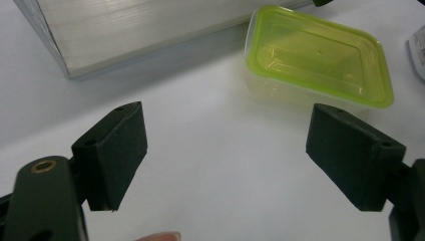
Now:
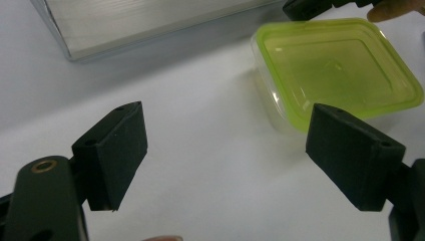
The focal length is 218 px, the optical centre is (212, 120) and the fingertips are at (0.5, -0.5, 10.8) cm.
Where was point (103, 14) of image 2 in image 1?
[100, 34]
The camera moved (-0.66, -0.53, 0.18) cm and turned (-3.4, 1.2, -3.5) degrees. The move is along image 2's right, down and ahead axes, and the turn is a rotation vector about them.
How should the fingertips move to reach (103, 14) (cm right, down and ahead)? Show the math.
Match in image 1: (100, 34)
Lens distortion: small
With the camera's turn undone = (100, 34) rotated by (3.4, -1.2, 3.5) degrees = (97, 10)
Disparity in x = 97 - 103 = -6 px, too small to triangulate
Depth by eye ~ 21.9 cm
Right of the camera = (x - centre x) * depth / focal length = (103 - 212) * 21.9 / 218 = -10.9 cm
Down from the camera = (y - centre y) * depth / focal length = (14 - 120) * 21.9 / 218 = -10.6 cm
Offset = (right, down, depth) - fingertips = (-10.9, -10.6, 21.9) - (0.5, -0.5, 10.8) = (-11.4, -10.1, 11.1) cm
Between the fingers? no
